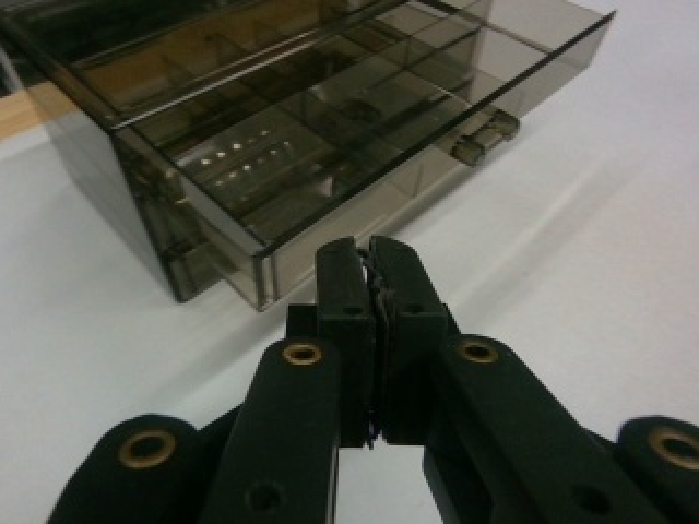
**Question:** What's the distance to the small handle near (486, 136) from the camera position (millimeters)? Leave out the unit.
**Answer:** 196

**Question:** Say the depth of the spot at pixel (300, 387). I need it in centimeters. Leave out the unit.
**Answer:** 6.5

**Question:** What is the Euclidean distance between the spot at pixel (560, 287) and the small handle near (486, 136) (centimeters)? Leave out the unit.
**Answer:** 10.5

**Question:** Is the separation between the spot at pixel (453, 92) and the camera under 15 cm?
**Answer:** no

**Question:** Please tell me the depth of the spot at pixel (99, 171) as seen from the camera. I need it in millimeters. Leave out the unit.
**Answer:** 203

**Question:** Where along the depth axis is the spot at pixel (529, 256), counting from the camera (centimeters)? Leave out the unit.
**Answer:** 26.9

